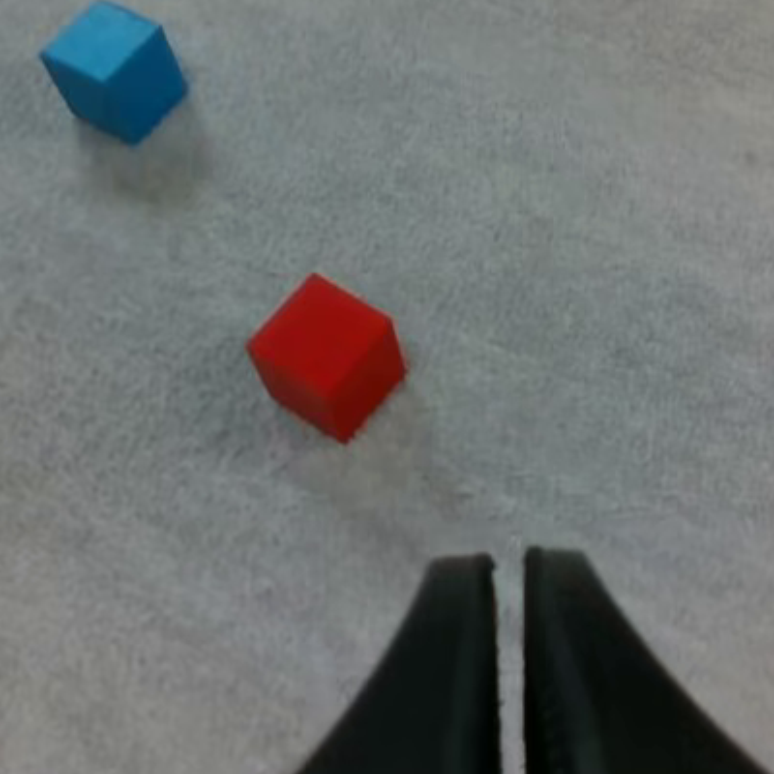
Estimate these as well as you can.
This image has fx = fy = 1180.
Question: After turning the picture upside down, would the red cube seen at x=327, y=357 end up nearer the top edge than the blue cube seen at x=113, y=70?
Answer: Yes.

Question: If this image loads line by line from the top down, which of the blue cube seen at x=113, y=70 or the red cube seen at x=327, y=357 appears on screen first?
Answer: The blue cube.

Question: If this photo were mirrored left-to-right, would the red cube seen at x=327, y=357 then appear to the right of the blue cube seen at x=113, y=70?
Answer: No.

